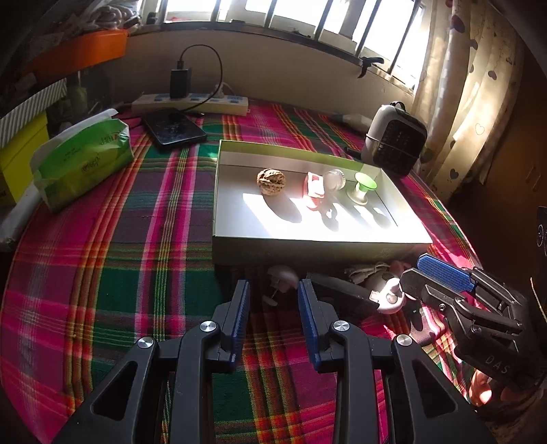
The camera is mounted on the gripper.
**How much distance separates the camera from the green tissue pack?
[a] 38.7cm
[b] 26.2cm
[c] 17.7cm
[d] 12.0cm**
c

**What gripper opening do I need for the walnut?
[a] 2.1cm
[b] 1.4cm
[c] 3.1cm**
c

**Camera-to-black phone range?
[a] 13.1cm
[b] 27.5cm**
b

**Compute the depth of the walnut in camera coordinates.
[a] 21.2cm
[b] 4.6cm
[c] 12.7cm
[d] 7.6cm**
a

